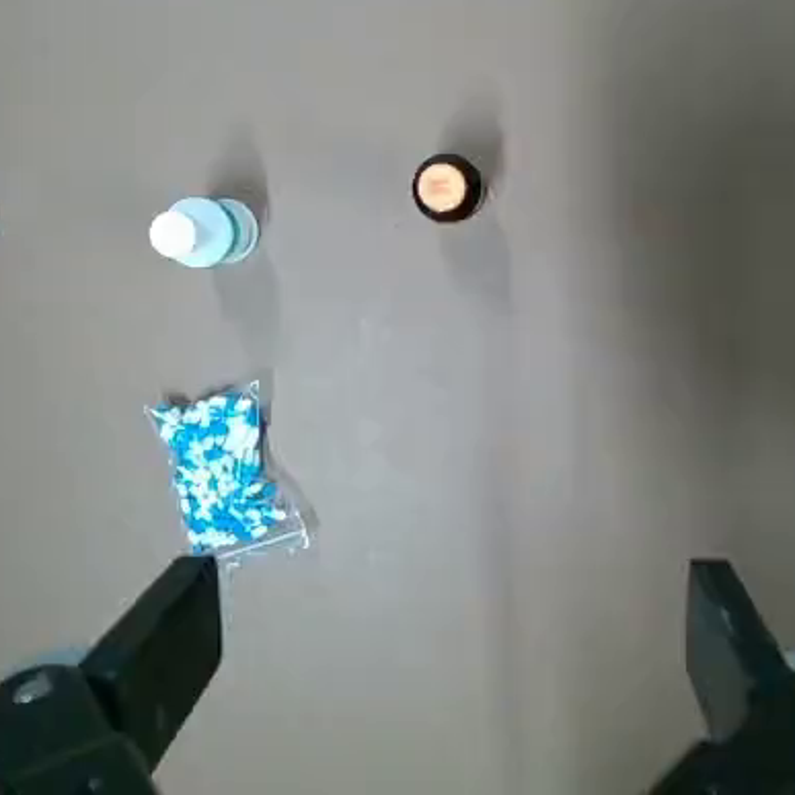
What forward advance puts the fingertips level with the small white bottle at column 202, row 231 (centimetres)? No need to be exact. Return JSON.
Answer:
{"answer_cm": 36}
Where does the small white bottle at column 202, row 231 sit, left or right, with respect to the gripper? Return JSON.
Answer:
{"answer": "left"}
